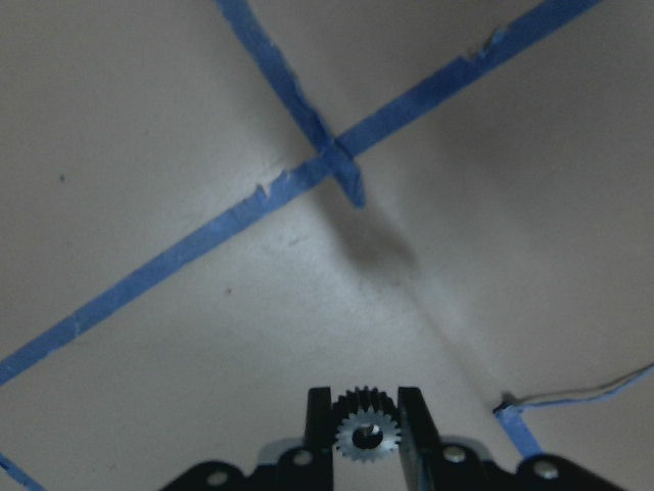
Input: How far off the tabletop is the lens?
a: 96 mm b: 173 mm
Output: b
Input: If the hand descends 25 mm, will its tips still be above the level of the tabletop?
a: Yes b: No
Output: a
